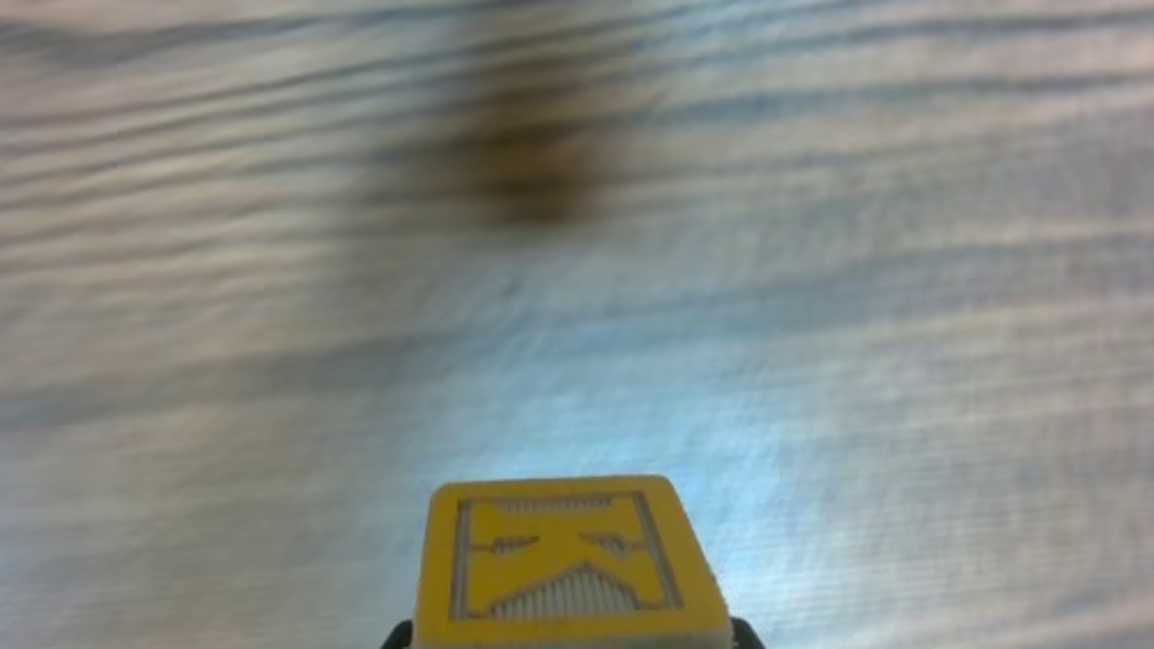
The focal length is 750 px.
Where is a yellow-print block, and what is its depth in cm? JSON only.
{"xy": [562, 555], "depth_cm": 8.5}
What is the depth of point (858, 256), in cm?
14.3
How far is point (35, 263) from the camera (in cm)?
14.6
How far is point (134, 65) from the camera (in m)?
0.130
